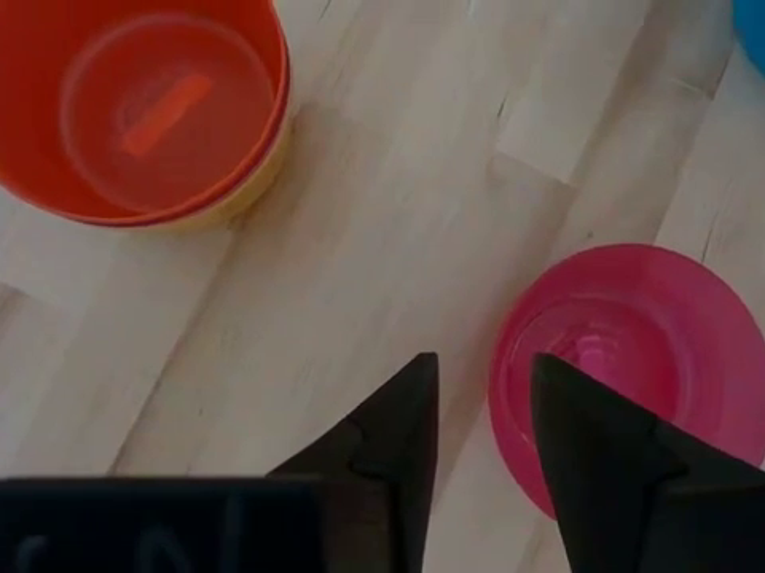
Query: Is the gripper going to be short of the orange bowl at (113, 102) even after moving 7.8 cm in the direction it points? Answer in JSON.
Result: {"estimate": true}
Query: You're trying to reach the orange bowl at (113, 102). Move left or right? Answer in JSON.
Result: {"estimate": "left"}
